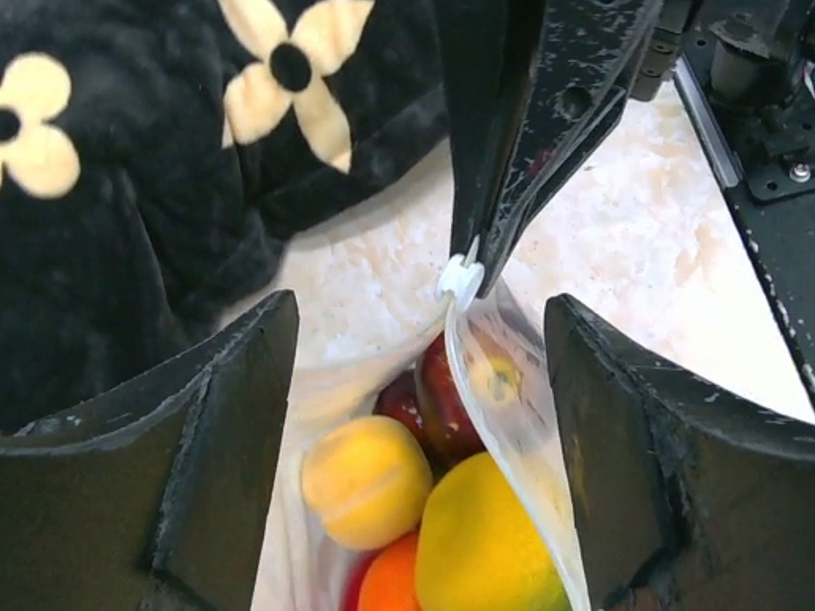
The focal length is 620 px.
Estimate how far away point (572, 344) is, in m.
0.121
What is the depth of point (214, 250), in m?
0.465
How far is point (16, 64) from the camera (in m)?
0.400
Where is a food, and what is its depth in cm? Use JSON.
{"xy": [366, 475], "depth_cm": 29.5}
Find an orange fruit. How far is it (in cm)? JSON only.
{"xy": [383, 580], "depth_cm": 28.8}
